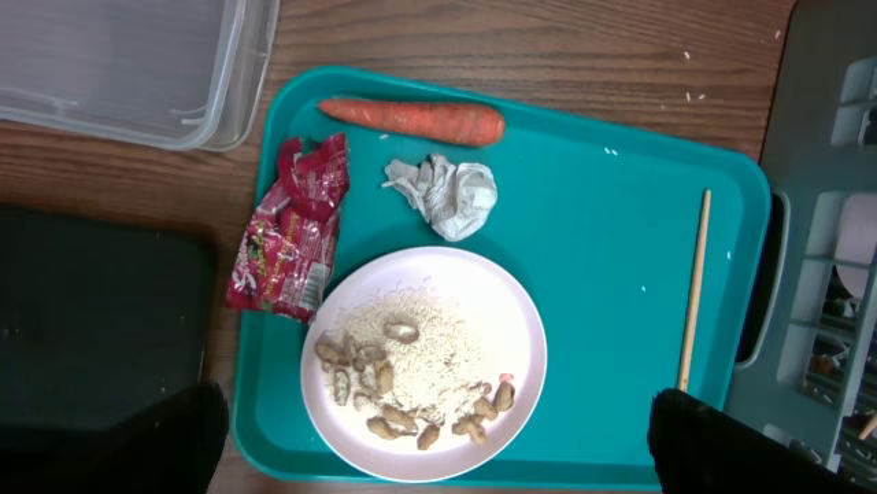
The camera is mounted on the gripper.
gripper move toward the carrot at (467, 124): Right by 2 cm / up by 1 cm / forward by 24 cm.
the teal tray at (589, 232) left/right of gripper: Right.
required lateral move for the red wrapper at (284, 265): Left.
